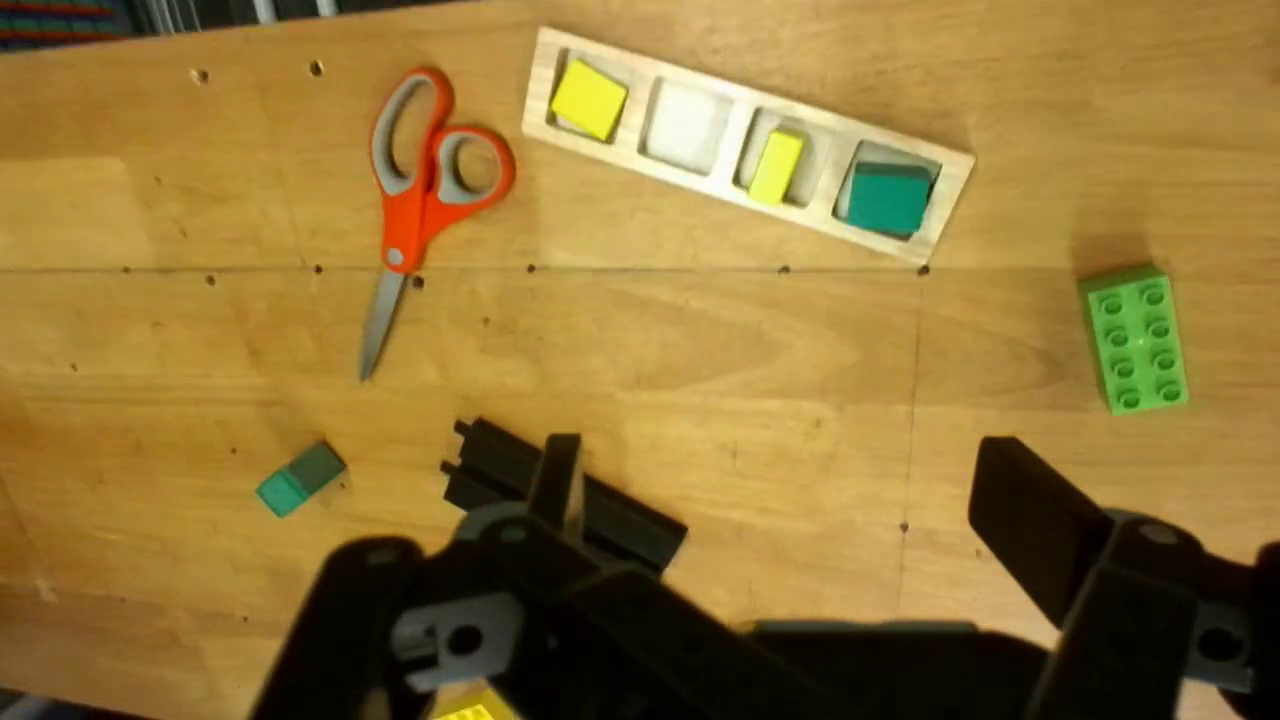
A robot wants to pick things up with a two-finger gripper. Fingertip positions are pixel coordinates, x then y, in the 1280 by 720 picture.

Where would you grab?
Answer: [[1063, 349], [1195, 320]]

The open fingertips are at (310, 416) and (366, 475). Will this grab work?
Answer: No

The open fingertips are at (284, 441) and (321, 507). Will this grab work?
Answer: Yes

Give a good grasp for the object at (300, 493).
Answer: [[286, 445], [332, 498]]

